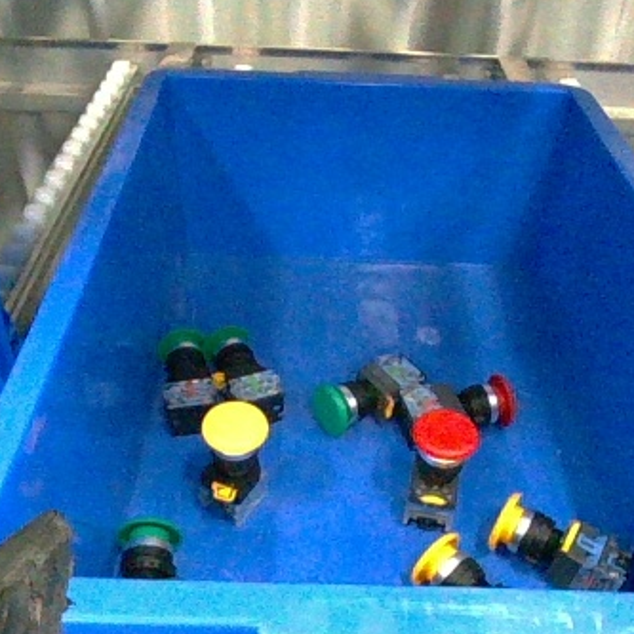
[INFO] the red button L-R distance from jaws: 2.8 inches to the right.
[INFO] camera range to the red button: 17.4 inches.
